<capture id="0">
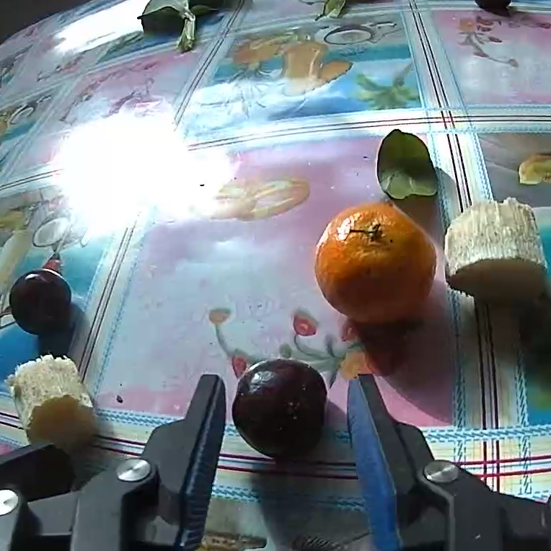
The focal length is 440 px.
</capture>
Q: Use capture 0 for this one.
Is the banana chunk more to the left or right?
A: right
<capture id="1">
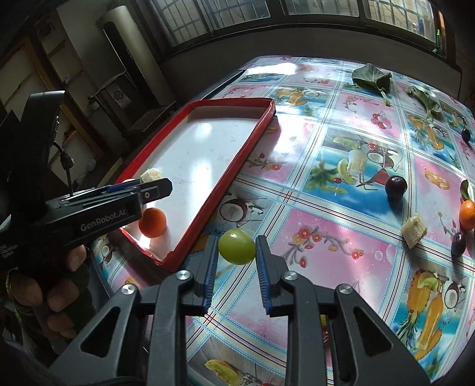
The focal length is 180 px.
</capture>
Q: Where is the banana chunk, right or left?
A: left
